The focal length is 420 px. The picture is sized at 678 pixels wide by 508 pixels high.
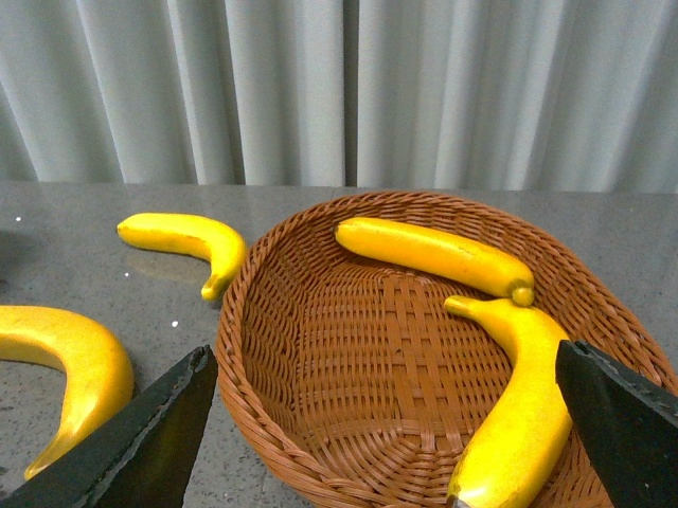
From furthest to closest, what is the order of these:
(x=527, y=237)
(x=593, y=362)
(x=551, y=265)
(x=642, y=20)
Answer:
(x=642, y=20), (x=527, y=237), (x=551, y=265), (x=593, y=362)

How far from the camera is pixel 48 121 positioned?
63.5 cm

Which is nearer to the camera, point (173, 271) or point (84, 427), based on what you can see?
point (84, 427)

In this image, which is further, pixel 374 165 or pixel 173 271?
pixel 374 165

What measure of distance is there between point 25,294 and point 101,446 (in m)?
0.417

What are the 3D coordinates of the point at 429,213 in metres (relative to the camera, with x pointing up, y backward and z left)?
(0.045, -0.417, -0.089)

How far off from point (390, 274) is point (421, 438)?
0.582 ft

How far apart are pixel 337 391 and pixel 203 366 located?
0.199 m

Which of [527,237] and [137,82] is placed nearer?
[527,237]

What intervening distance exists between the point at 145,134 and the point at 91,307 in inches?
13.88

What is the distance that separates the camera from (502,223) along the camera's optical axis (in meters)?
0.380

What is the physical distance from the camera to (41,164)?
2.173 feet

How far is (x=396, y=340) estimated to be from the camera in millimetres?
322

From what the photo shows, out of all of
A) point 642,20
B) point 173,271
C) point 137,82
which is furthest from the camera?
point 137,82

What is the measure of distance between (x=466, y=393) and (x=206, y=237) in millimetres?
281

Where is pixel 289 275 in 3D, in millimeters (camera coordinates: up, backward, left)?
(-14, -362, 43)

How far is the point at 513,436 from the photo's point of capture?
0.681 feet

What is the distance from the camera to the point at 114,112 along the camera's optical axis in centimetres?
60.7

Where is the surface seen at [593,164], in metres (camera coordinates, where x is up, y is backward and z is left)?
(0.140, -0.619, -0.376)

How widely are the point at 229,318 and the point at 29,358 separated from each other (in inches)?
6.74

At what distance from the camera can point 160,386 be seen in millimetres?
83

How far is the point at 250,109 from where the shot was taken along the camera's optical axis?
60.0 centimetres

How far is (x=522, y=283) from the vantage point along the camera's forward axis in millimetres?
306
